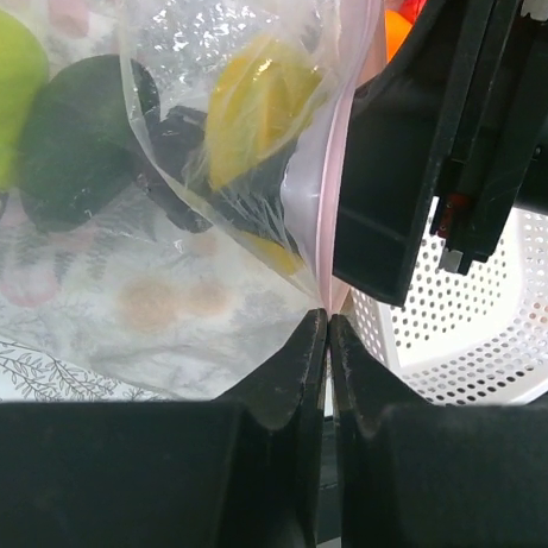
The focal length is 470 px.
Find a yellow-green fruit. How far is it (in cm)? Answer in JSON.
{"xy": [4, 61], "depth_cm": 23.2}
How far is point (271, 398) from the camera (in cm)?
8.0
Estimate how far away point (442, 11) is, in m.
0.113
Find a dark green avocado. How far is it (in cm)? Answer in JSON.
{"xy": [77, 144], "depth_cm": 25.6}
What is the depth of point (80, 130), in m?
0.255
